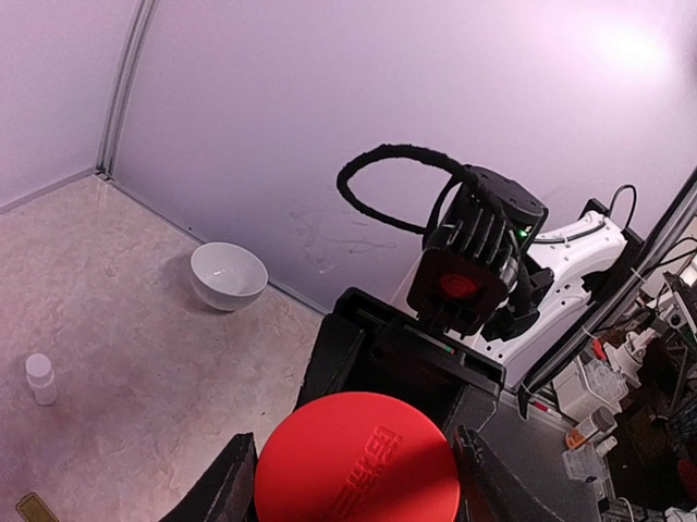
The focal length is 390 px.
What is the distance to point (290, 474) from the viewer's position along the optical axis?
0.079 m

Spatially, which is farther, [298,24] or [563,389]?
[563,389]

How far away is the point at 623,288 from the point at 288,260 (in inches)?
24.82

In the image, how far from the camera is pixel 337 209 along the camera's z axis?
0.659 metres

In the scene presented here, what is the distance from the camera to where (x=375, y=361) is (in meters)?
0.191

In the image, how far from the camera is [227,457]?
7.8 cm

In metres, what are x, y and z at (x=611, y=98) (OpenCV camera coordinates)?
(0.408, -0.255, 0.466)

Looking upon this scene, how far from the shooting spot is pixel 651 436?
2.102 m

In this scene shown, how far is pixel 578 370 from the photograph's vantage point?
0.744 m

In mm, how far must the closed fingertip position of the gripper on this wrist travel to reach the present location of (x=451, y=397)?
98

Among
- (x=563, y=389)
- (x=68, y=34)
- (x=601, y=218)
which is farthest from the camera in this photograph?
(x=563, y=389)

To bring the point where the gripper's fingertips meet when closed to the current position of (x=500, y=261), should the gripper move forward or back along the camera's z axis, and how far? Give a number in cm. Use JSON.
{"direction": "forward", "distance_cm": 3.5}

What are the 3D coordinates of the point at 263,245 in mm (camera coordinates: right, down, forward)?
(-166, -31, 724)

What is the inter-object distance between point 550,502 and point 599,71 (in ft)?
2.352

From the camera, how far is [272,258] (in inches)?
28.80

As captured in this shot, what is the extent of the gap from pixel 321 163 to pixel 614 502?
87.3 cm

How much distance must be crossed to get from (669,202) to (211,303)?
2.538ft

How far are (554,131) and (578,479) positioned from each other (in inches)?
25.80

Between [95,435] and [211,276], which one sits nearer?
[95,435]

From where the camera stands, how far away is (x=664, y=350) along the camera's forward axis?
2.784 meters

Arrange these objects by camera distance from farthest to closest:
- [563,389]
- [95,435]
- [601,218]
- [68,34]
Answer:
[563,389] > [68,34] > [601,218] > [95,435]

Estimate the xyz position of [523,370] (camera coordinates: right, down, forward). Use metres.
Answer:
(0.356, 0.223, 0.715)

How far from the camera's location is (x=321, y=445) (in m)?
0.083

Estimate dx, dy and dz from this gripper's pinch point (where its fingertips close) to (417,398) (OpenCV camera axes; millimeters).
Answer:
(34, 21, 97)

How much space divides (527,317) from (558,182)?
37.7cm

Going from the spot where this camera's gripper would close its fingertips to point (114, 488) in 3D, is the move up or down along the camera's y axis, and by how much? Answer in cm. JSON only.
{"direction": "down", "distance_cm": 17.8}

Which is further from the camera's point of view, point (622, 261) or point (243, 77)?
point (243, 77)
